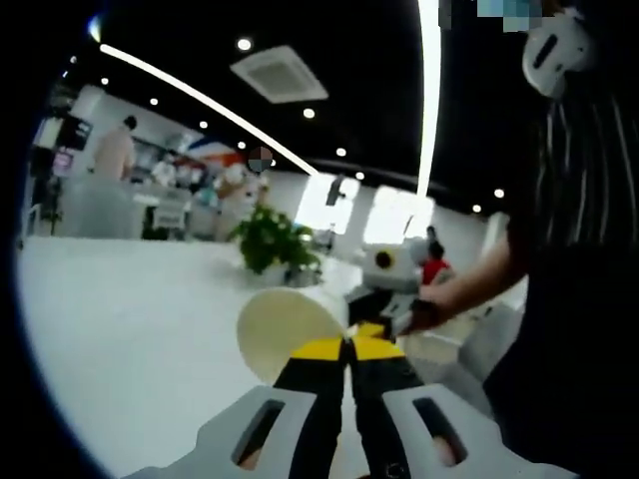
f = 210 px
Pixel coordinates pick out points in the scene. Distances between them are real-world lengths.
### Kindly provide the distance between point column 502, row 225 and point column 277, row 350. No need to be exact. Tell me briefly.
About 5.4 metres.

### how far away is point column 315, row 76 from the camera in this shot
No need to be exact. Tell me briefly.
Point column 315, row 76 sits about 1.7 metres away.

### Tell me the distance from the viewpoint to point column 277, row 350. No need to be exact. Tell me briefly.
Roughly 0.1 metres from the viewpoint.

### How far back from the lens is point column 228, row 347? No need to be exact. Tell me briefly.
Point column 228, row 347 sits about 0.4 metres away.

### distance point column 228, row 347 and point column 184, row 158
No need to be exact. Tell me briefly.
approx 5.5 metres

